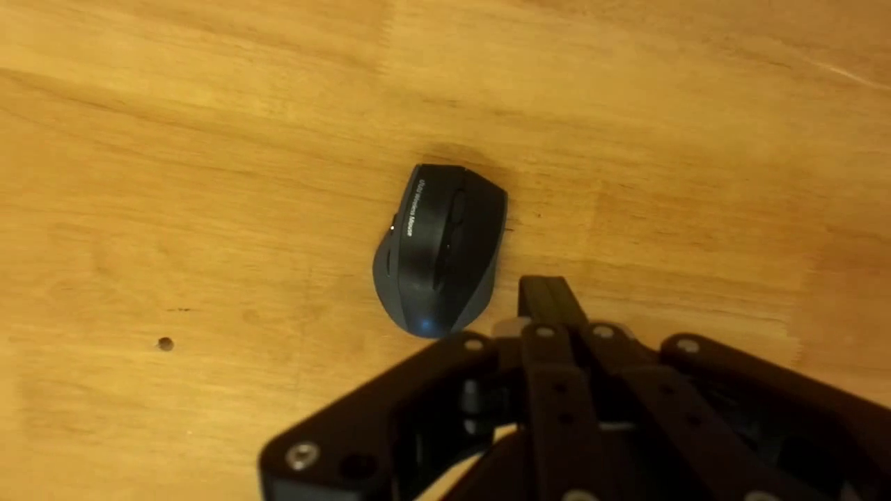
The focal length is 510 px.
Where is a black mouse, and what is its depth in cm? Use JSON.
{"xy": [437, 251], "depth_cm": 25.6}
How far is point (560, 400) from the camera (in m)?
0.094
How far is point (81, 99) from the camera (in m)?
0.258
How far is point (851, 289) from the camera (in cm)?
31.9
